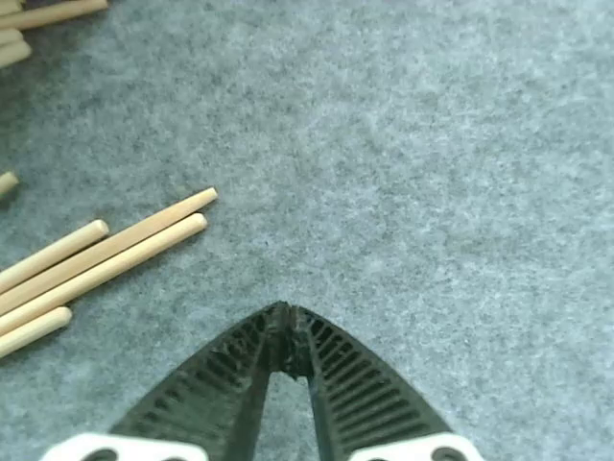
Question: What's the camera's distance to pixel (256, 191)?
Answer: 0.144 metres

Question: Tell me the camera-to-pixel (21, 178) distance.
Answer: 0.146 metres

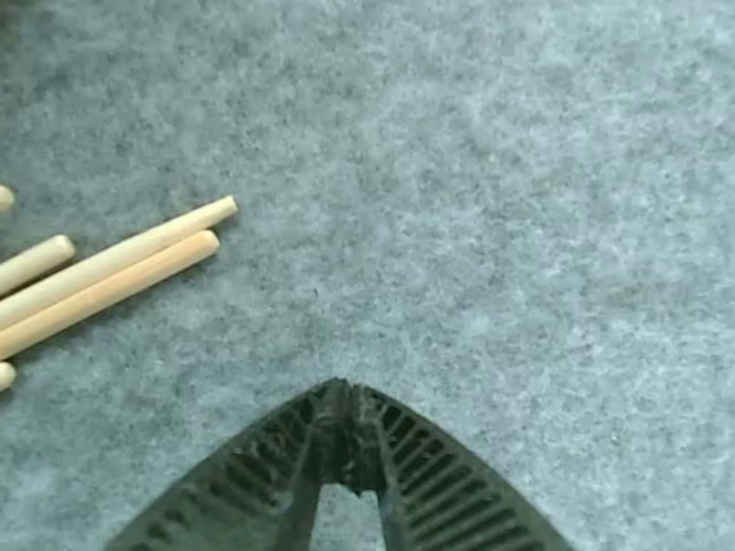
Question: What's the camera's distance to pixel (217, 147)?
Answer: 0.149 metres

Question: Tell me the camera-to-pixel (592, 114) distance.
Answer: 0.146 metres

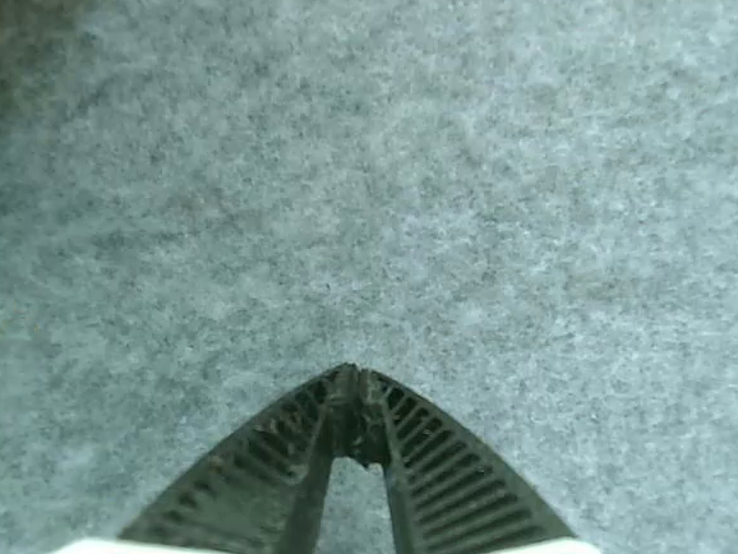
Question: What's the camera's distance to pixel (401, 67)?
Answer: 0.150 metres

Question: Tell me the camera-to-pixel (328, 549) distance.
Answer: 0.132 metres

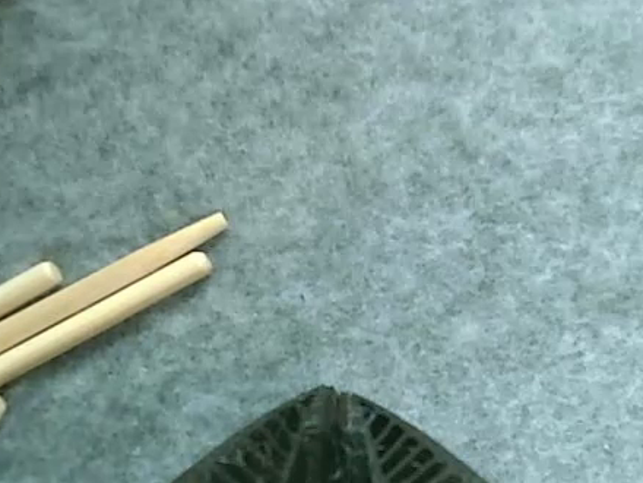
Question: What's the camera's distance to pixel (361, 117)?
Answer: 0.150 metres

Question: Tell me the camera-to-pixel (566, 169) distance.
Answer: 0.142 metres

